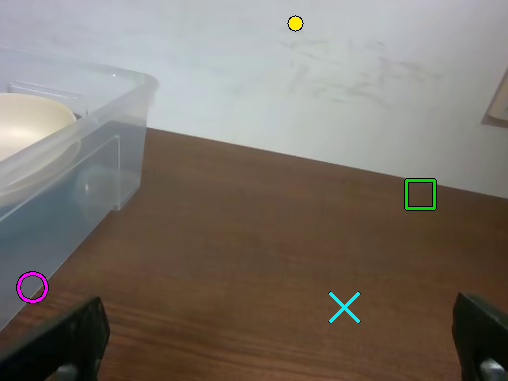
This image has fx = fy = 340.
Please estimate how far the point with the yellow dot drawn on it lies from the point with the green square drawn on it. approx 34.8 centimeters
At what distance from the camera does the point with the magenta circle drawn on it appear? The depth is 28.3 centimeters.
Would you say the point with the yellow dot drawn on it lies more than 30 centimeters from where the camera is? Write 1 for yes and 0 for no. 1
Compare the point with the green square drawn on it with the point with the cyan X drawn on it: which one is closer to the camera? I'd say the point with the cyan X drawn on it.
